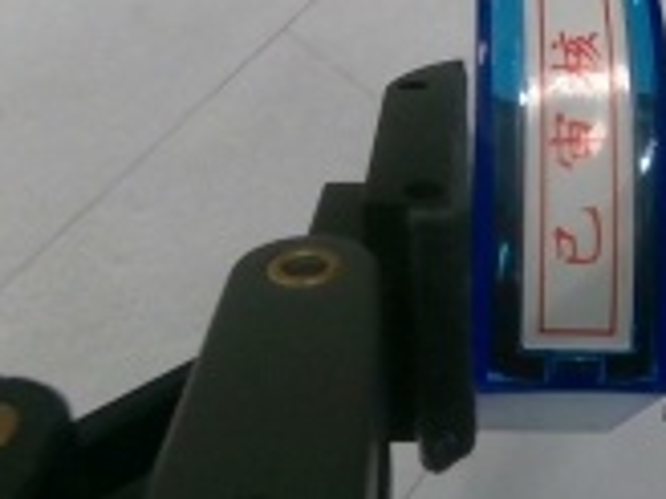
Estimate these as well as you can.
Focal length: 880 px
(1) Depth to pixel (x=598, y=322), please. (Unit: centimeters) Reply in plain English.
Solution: Maybe 8.9 cm.
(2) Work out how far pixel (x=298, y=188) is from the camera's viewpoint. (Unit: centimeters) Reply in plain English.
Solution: 19.9 cm.
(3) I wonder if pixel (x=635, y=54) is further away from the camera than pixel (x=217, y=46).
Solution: nope
